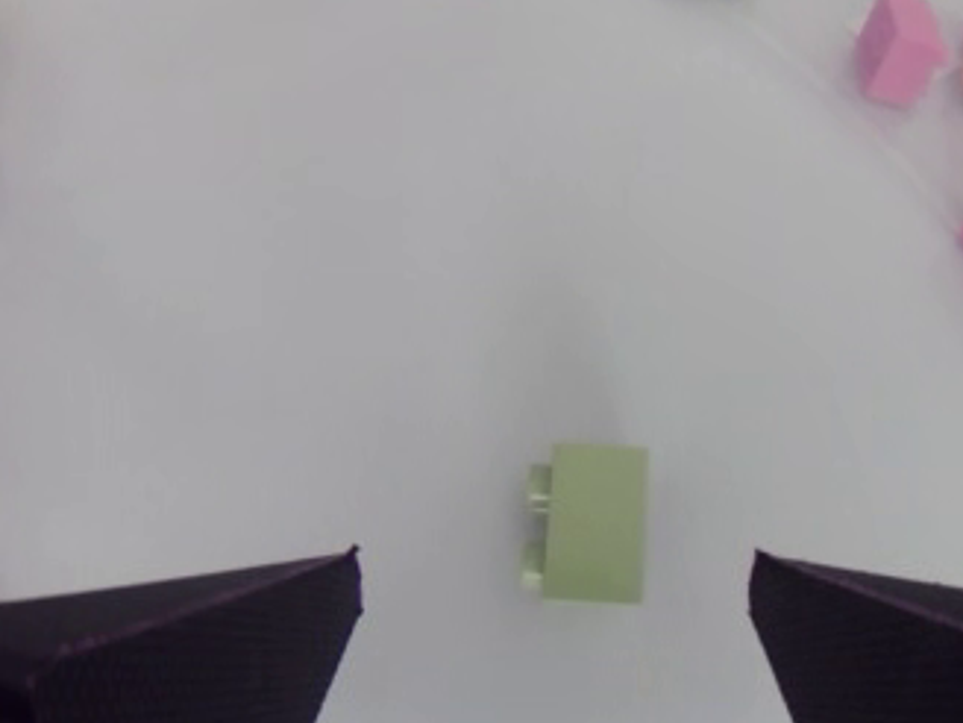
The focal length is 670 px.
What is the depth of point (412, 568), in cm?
15.3
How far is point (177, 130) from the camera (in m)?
0.20
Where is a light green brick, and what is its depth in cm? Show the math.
Position in the image: (591, 518)
Endpoints: (580, 599), (588, 444)
Apparent size = sqrt((588 - 580)**2 + (599 - 444)**2) = 155 px
Real size ~ 3.0 cm
Distance from the camera = focal length * real size / apparent size = 670 * 3.0 / 155 = 13.0 cm
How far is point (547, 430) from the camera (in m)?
0.16
